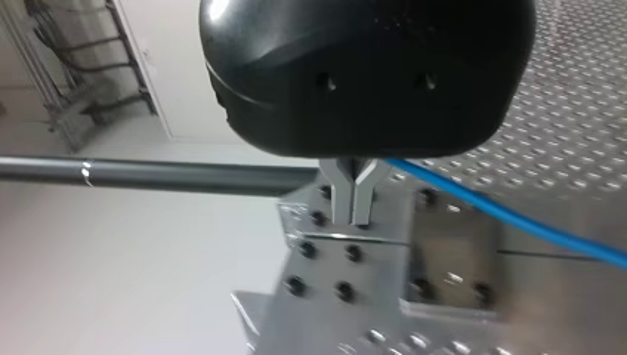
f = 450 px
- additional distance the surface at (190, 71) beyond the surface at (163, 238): 0.2 metres
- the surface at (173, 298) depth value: 1.2 metres
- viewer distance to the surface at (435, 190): 0.3 metres
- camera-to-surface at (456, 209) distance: 0.3 metres
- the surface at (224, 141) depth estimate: 1.8 metres
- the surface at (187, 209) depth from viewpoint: 1.5 metres
